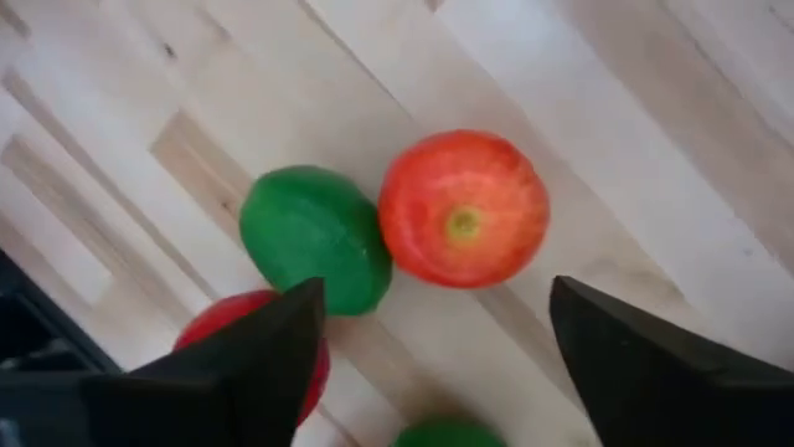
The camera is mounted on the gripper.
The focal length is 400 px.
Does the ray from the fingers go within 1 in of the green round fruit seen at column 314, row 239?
nope
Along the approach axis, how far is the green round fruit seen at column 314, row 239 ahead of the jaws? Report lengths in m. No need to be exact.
Approx. 0.07 m.
